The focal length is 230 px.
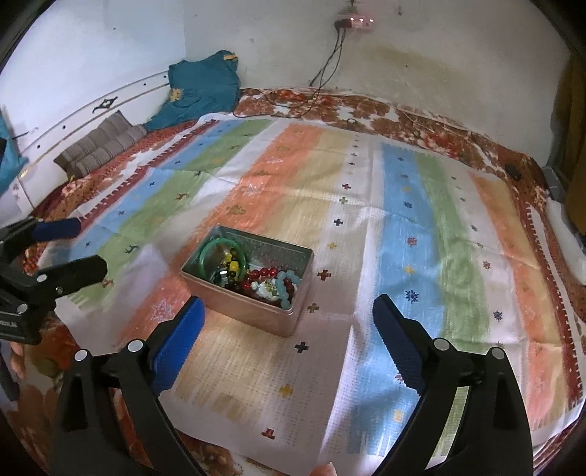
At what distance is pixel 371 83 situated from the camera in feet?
2.597

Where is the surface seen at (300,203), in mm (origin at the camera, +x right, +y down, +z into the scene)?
(16, -69, 428)

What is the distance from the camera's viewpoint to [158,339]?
0.072 metres

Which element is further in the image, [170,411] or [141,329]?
[141,329]

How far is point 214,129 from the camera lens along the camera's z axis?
0.710 meters

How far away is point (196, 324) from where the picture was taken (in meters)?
0.099

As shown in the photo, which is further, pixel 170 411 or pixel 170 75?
pixel 170 75

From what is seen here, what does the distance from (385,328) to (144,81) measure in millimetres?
1346

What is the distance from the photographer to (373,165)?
539mm

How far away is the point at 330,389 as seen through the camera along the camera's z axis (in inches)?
7.72

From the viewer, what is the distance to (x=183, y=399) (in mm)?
177

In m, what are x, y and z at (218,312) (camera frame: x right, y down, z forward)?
(-0.096, 0.094, 0.271)

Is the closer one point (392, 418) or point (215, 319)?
point (392, 418)

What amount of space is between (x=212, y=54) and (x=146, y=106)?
47.0 centimetres

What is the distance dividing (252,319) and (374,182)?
1.307 ft

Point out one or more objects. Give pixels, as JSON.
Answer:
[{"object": "green bangle", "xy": [223, 244]}]

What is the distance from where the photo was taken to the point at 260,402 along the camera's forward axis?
0.622ft

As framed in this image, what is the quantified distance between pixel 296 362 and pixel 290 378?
22mm
